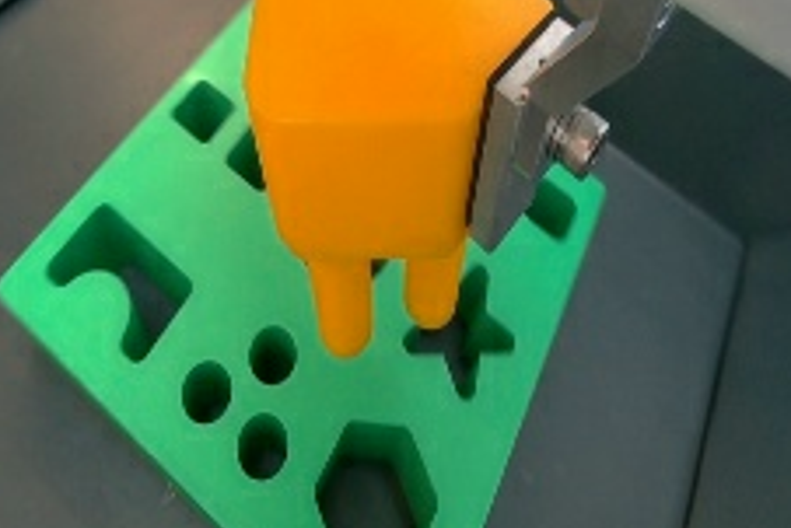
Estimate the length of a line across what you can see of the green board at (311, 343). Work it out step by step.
Real span ≈ 23.5 cm
Endpoints: (54, 220), (511, 440)
Apparent span = sqrt((511 - 54)^2 + (440 - 220)^2) = 507 px
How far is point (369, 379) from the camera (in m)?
0.256
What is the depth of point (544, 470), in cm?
30.0
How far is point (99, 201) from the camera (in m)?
0.276
